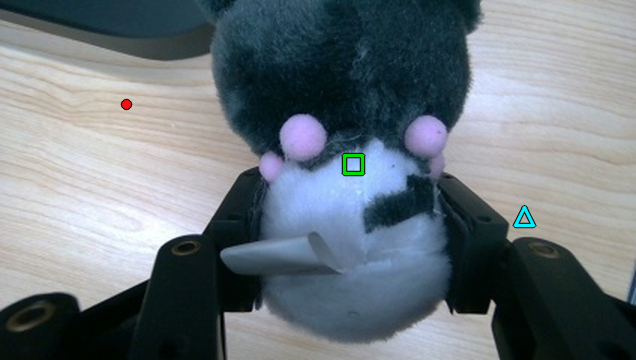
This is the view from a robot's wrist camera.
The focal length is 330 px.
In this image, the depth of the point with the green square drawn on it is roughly 6 centimetres.
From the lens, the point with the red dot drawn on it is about 19 centimetres away.
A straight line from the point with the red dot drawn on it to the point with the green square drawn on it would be 18 centimetres long.
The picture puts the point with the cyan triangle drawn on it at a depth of 18 centimetres.
